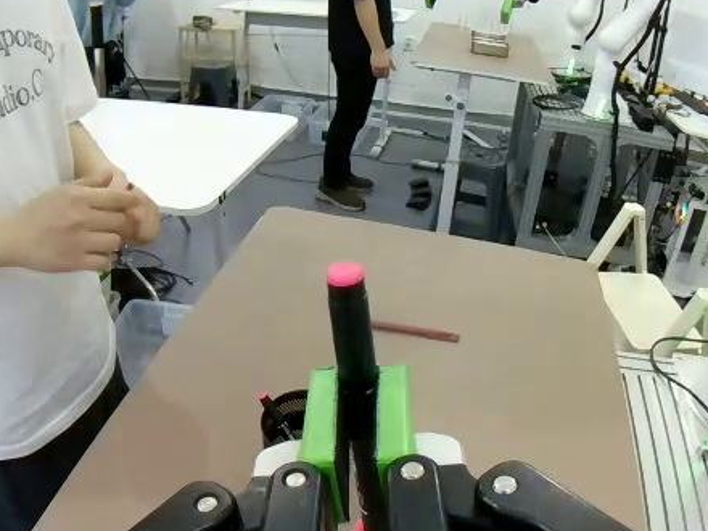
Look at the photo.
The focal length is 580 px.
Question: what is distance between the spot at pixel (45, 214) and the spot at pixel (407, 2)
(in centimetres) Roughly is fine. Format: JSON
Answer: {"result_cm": 398}

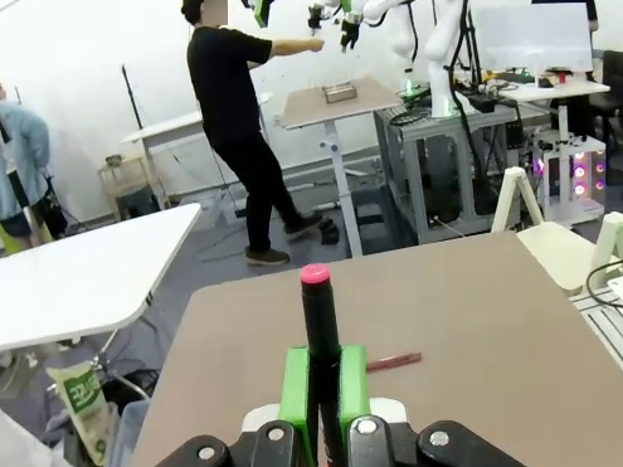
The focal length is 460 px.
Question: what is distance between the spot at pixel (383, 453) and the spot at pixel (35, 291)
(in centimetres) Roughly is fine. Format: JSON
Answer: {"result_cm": 117}

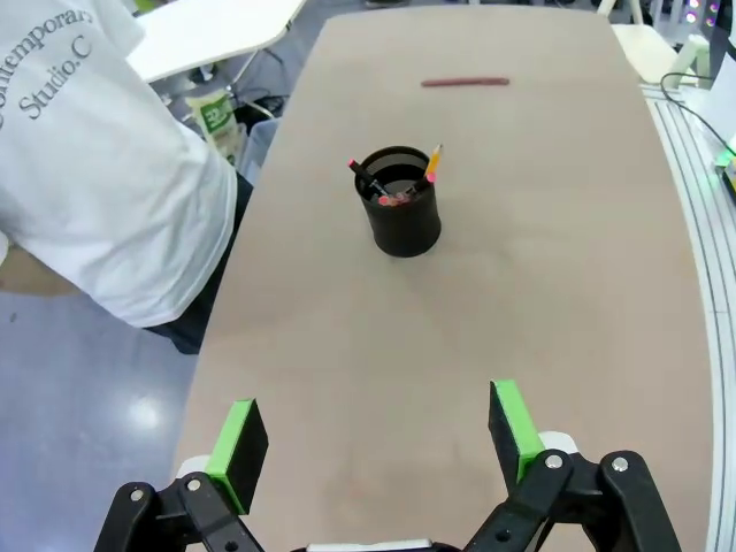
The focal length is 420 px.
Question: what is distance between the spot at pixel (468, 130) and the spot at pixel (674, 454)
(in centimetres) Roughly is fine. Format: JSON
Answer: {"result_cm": 49}

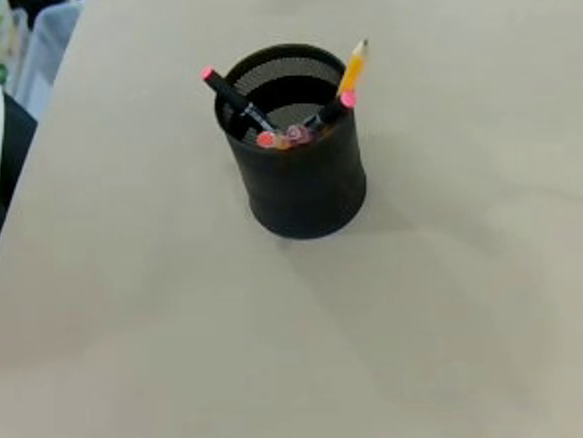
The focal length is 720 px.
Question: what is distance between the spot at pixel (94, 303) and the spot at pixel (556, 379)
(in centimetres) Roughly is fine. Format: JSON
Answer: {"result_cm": 31}

